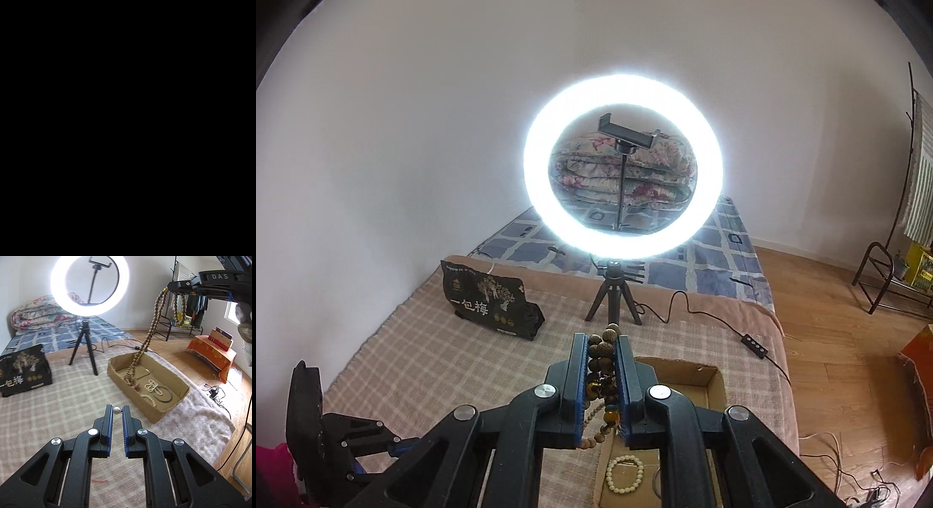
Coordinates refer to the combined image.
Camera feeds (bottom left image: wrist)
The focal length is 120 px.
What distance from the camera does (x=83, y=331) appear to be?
375 mm

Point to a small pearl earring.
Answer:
[116, 410]

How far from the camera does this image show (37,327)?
791mm

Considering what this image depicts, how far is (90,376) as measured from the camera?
1.403 ft

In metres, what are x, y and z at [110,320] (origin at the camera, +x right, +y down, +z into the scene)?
(-0.238, -0.969, 1.714)

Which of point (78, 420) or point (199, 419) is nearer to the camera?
point (78, 420)

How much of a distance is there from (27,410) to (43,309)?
98.0 cm

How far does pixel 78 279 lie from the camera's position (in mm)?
1016

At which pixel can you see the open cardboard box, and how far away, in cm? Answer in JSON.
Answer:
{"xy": [157, 418], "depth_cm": 29.4}

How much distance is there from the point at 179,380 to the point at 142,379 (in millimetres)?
139

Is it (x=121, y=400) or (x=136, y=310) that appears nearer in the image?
(x=121, y=400)

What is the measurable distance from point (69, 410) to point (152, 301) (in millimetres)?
2270

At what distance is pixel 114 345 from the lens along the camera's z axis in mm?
651

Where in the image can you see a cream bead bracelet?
[152,388]

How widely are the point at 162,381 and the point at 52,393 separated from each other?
1.298 feet

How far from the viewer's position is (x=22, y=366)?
0.272 meters

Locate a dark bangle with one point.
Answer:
(163, 394)

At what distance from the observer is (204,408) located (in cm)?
36.9

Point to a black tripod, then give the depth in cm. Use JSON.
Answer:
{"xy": [91, 352], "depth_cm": 41.5}

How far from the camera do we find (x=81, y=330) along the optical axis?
1.228 ft

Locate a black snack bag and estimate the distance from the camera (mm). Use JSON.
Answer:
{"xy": [21, 370], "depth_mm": 276}

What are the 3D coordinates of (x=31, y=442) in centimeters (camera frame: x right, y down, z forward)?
(-23.4, 15.7, 20.1)
